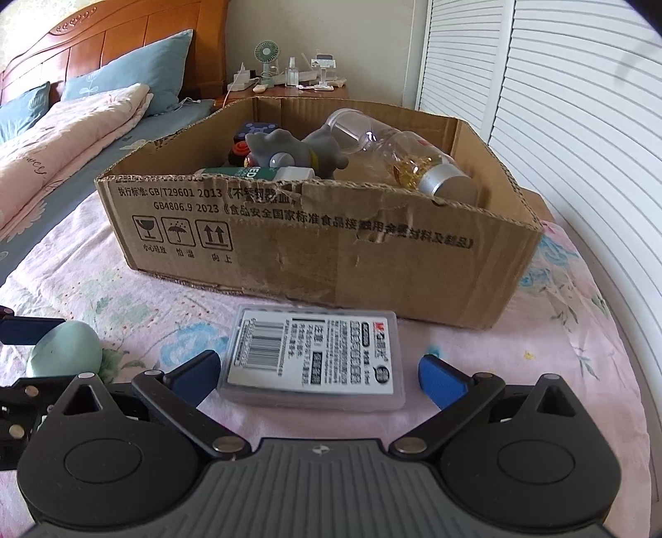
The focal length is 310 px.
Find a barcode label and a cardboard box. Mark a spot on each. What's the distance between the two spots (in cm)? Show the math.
Barcode label: pixel (263, 355), depth ~ 14.6 cm
Cardboard box: pixel (334, 243), depth ~ 14.4 cm
Offset across the image ~ 6.4 cm
Depth offset = 14.6 - 14.4 = 0.2 cm
Distance = sqrt(offset across the image**2 + depth offset**2) = sqrt(6.4**2 + 0.2**2) = 6.4 cm
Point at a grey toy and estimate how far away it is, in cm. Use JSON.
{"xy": [274, 150], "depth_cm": 19.8}
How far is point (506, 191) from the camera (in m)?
0.156
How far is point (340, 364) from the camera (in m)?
0.144
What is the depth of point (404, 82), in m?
1.162
